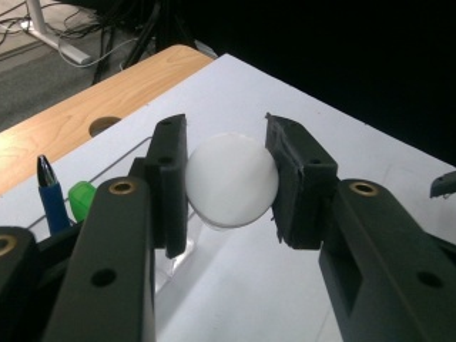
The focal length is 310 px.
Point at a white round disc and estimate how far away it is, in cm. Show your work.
Position in the image: (231, 167)
Edges: (210, 138), (252, 221)
Apparent size = sqrt((252 - 210)^2 + (221 - 138)^2) = 93 px
Real size ≈ 3.0 cm
Depth = focal length * real size / apparent size = 310 * 3.0 / 93 = 10.0 cm
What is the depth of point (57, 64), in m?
1.588
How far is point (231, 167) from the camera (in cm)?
10.1
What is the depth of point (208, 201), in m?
0.099
